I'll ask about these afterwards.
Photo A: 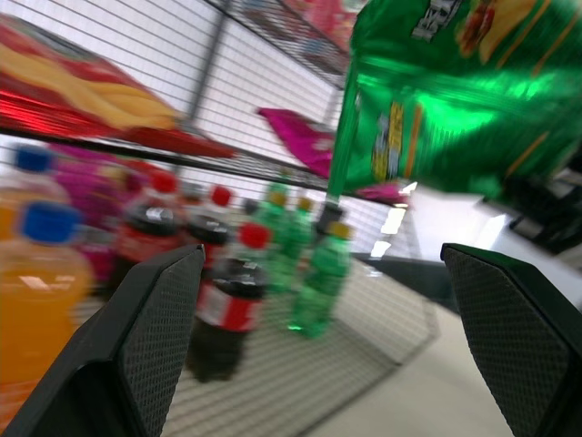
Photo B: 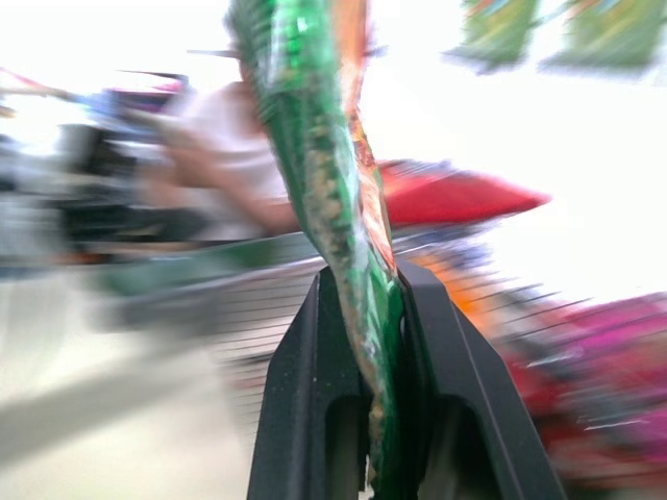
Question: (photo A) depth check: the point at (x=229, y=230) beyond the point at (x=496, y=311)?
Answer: yep

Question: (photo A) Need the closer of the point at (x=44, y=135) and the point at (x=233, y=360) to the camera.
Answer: the point at (x=44, y=135)

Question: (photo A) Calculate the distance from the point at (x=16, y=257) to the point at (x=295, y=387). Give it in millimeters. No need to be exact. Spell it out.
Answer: two hundred eighty-seven millimetres

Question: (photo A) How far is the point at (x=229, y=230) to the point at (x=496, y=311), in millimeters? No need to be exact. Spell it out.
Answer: three hundred fifty-six millimetres

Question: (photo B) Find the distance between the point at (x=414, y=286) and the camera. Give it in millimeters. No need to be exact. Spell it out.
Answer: seventy-four millimetres

